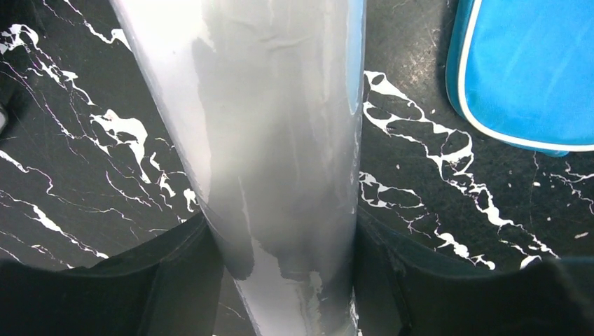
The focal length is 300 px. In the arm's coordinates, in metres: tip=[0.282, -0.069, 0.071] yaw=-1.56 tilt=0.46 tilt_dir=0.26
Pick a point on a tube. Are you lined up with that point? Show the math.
Tube: at (250, 64)
Where the gripper would land: (286, 206)
Error right in the picture ~ 0.002 m
Error up in the picture ~ 0.072 m
Picture right, in the arm's axes = (cos(yaw), sin(yaw)) = (cos(-1.56), sin(-1.56)) = (0.011, -1.000)
Picture up, in the arm's axes = (-sin(yaw), cos(yaw)) = (1.000, 0.011)
Move = error right * picture right + error up * picture up = 0.002 * (0.011, -1.000) + 0.072 * (1.000, 0.011) = (0.072, -0.001) m
Target = tip + move = (0.282, -0.069) + (0.072, -0.001) = (0.354, -0.070) m
Distance to move = sqrt(0.072**2 + (-0.001)**2) = 0.072 m
Lined up (within 0.02 m)? 0.072 >= 0.02, so no
